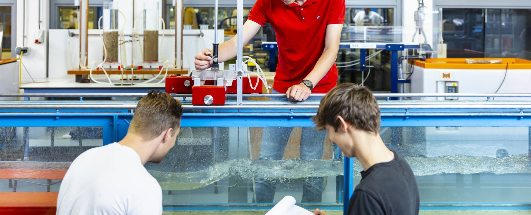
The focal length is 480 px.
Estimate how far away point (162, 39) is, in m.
3.70
